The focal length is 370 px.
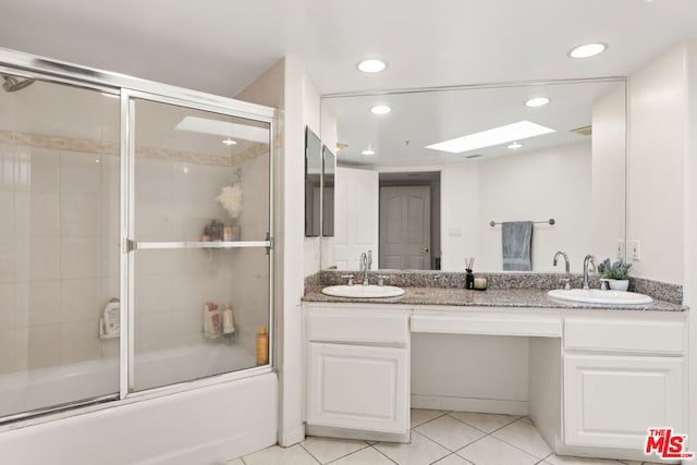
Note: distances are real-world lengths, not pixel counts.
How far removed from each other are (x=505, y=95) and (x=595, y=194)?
863mm

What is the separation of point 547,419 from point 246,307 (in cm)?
184

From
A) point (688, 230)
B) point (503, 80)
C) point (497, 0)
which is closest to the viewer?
point (497, 0)

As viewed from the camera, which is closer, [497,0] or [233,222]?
[497,0]

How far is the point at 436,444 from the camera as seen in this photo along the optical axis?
6.88ft

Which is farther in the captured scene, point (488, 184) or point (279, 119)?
point (488, 184)

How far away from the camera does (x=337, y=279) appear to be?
266cm

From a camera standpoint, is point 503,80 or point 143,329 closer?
point 143,329

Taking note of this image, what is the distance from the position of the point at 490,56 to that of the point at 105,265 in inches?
98.1

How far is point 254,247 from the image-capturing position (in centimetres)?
216

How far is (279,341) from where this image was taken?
2.11 meters

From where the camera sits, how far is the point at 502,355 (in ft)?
8.17

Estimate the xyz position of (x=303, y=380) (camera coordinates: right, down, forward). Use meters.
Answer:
(-0.26, 0.85, 2.15)

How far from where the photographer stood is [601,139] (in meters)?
2.40

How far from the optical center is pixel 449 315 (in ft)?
6.68

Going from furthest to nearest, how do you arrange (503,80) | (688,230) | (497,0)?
1. (503,80)
2. (688,230)
3. (497,0)

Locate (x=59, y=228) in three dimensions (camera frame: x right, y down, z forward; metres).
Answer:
(-1.71, -0.03, 2.20)

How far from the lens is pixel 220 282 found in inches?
86.7

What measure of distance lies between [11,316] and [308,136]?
196cm

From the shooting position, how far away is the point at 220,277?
7.18 feet

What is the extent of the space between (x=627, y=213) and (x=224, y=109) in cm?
248

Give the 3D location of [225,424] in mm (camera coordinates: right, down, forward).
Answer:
(-635, 993, 1935)

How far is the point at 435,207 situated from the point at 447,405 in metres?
1.35
